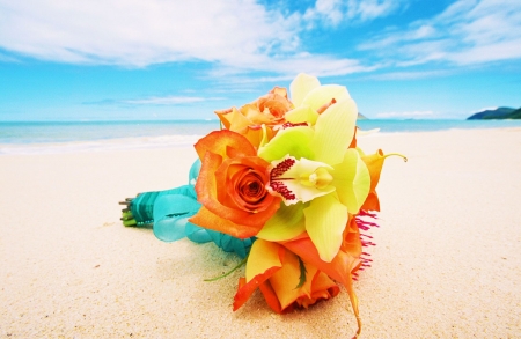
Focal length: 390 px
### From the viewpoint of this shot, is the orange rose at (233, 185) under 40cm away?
Yep.

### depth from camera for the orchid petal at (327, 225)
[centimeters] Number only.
25.1

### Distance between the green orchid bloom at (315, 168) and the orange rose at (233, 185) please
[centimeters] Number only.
5.4

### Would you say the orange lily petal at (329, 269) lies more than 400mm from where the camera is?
Nope.

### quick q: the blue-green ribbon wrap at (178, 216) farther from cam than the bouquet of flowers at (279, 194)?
Yep.

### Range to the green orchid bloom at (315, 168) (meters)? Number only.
0.249

